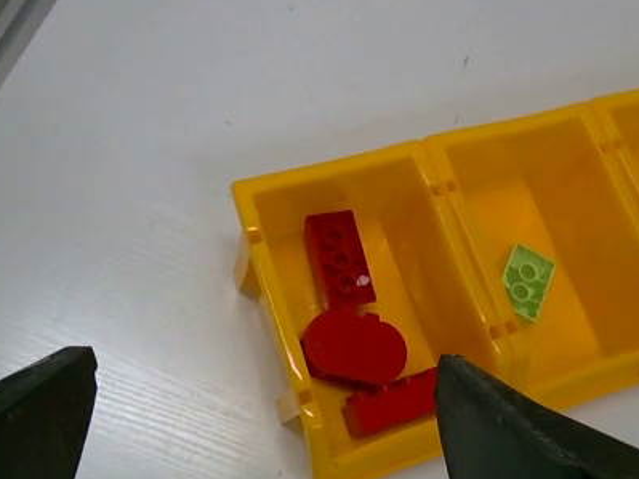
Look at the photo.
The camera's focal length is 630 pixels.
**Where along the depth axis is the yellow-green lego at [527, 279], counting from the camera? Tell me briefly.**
In camera coordinates, the yellow-green lego at [527, 279] has a depth of 42.2 cm.

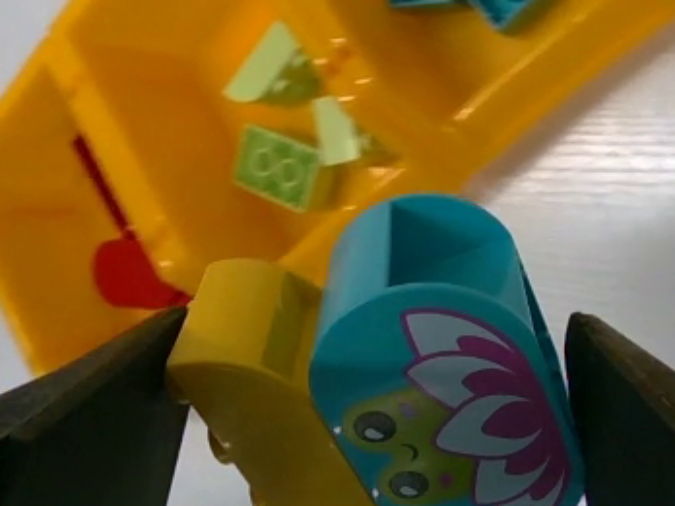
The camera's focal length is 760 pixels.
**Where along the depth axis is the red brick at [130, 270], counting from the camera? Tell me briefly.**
In camera coordinates, the red brick at [130, 270] has a depth of 42.4 cm.

